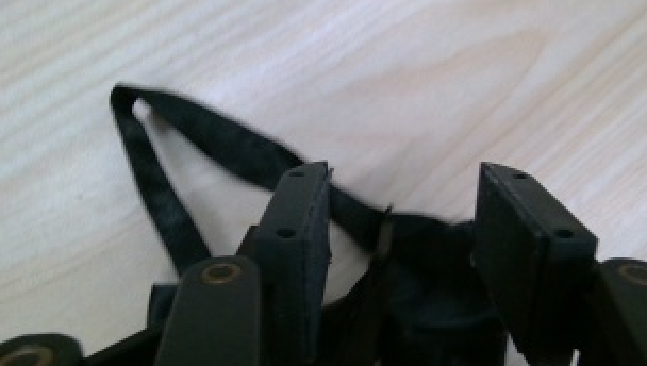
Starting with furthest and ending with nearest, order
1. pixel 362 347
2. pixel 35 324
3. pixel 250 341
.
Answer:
pixel 35 324 > pixel 362 347 > pixel 250 341

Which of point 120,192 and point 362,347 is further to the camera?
point 120,192

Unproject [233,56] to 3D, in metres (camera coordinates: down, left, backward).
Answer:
(-0.038, 0.027, -0.145)

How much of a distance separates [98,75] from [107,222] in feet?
0.142

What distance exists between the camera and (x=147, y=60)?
14.5 centimetres

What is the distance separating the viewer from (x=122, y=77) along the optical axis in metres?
0.144

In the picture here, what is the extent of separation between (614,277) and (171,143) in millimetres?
120

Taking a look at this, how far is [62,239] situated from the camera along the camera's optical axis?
139 millimetres

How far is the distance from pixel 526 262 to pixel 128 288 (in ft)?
0.362

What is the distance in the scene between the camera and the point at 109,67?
0.475 ft

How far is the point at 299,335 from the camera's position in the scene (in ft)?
0.268

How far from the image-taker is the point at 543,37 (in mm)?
144

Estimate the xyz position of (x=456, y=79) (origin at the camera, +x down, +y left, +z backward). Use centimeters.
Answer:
(-3.2, -4.2, -14.3)

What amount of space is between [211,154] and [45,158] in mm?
47

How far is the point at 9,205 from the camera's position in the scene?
14.0 cm

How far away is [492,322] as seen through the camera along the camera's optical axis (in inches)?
4.67

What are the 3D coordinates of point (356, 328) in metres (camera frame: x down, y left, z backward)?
(0.037, -0.008, -0.114)

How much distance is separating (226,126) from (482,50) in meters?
0.083

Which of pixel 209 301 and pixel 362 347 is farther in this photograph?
pixel 362 347

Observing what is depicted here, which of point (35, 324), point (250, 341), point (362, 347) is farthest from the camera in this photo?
point (35, 324)

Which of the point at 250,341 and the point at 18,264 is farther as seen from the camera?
the point at 18,264

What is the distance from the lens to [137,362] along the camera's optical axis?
2.72 inches

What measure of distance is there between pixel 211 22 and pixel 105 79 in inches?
1.40
